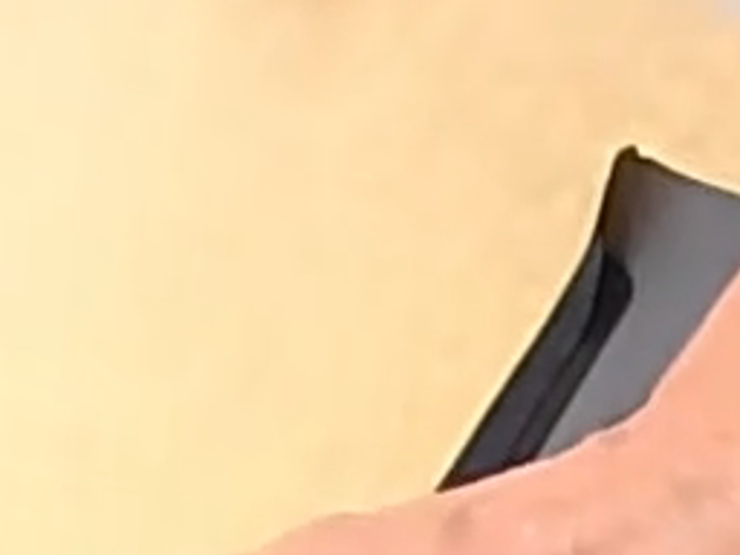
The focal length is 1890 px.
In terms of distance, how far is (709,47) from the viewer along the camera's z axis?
36.3 centimetres

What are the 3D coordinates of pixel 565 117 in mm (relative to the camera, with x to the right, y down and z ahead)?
(35, -29, 350)

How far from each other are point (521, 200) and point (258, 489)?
0.254 feet

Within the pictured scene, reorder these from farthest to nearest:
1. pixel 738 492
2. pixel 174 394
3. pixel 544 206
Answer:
pixel 544 206
pixel 174 394
pixel 738 492

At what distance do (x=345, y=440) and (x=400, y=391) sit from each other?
1.3cm

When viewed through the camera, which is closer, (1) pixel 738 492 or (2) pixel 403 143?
(1) pixel 738 492

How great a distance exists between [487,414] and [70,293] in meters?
0.07

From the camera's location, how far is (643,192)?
1.094 ft

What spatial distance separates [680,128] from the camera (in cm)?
34.8

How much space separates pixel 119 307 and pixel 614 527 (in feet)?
0.39

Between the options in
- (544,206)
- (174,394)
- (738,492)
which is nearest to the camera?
(738,492)

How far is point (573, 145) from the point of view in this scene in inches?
13.58

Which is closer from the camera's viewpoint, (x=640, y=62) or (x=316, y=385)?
(x=316, y=385)

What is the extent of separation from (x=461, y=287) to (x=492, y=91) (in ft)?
0.15

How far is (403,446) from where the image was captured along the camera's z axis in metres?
0.31

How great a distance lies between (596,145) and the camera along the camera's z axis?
1.133 feet

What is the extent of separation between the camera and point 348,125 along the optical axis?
0.34m

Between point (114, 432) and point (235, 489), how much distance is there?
0.073 feet

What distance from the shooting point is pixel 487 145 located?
1.137ft

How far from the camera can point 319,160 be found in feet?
1.11

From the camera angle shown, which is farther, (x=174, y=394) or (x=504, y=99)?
(x=504, y=99)

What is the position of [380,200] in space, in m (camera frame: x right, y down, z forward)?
(0.002, -0.013, 0.335)

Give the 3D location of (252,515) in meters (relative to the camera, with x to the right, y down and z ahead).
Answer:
(-0.018, 0.037, 0.292)
